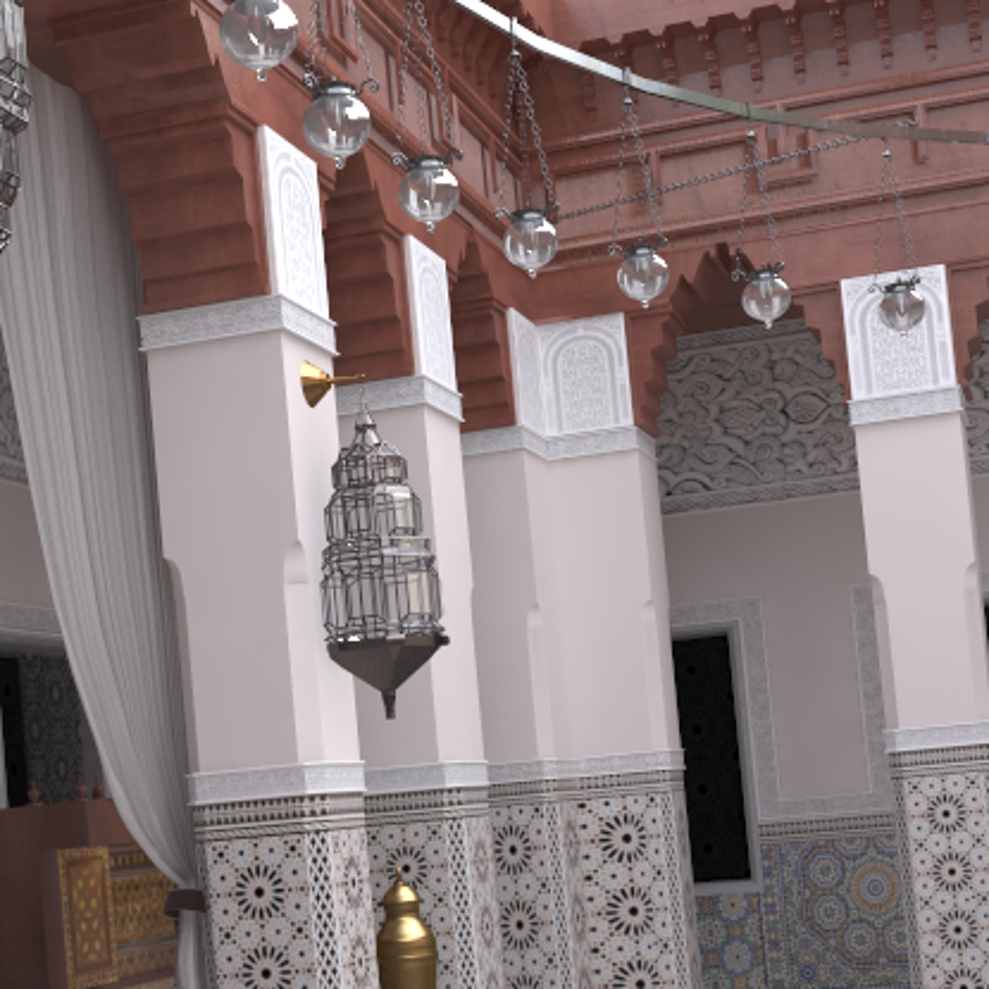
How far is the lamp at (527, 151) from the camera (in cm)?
299.7
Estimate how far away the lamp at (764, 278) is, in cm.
346.6
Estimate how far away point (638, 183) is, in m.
3.201
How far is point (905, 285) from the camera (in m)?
3.596
